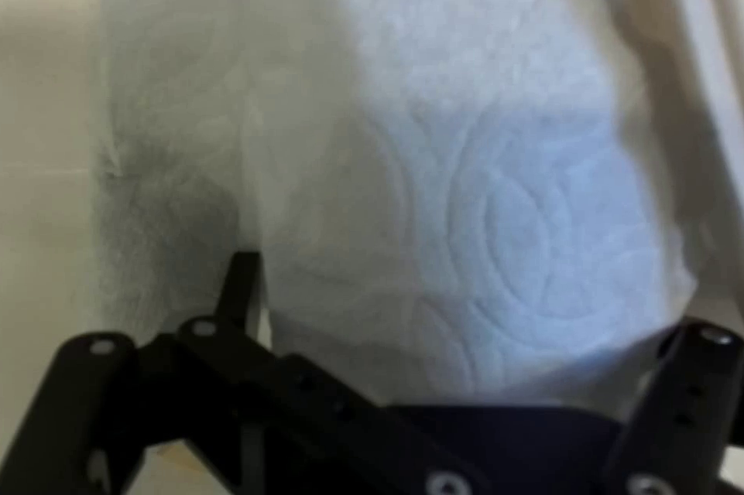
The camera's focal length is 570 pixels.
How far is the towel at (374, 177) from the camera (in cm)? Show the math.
Actual size: about 13.9 cm
Endpoints: (97, 177), (666, 177)
Size in pixels = 666 - 97 = 569 px
Depth = focal length * actual size / size in pixels = 570 * 13.9 / 569 = 13.9 cm
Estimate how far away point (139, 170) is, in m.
0.150
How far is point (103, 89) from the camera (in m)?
0.140
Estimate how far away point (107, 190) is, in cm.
15.5
